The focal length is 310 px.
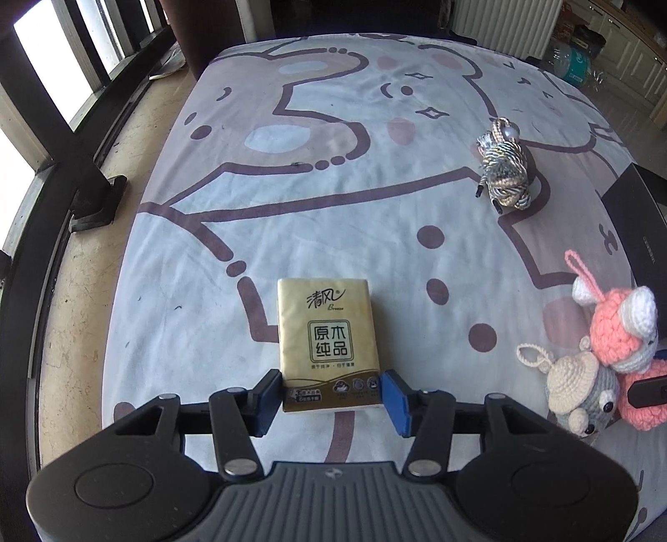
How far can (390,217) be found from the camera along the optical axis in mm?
224

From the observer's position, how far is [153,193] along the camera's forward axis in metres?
0.255

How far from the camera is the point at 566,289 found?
0.201m

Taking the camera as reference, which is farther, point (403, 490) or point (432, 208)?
point (432, 208)

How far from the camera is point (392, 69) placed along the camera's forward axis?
12.49 inches

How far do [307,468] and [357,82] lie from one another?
38.7 centimetres

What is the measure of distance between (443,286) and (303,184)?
0.135 metres

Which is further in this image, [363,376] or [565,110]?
[565,110]

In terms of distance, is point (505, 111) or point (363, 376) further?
point (505, 111)

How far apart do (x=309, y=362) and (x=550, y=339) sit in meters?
0.176

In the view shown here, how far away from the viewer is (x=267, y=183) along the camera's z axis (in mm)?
241

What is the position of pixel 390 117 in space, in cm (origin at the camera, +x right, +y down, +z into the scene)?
(5.9, -19.0, 27.1)

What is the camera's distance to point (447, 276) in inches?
8.12

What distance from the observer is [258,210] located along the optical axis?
23.2cm

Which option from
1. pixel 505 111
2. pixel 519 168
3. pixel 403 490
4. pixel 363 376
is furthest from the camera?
pixel 505 111

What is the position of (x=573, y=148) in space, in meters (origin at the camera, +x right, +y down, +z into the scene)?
(0.312, -0.202, 0.274)

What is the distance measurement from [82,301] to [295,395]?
29.3 cm

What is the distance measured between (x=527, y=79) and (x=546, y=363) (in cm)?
48.4

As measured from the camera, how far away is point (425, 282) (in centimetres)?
20.5

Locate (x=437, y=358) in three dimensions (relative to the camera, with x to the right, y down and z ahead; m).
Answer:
(0.066, 0.034, 0.186)

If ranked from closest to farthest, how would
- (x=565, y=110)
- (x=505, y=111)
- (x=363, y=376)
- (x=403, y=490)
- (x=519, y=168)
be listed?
(x=403, y=490) < (x=363, y=376) < (x=519, y=168) < (x=505, y=111) < (x=565, y=110)

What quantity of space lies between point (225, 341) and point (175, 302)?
5.3 cm

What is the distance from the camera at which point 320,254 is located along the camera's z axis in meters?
0.215
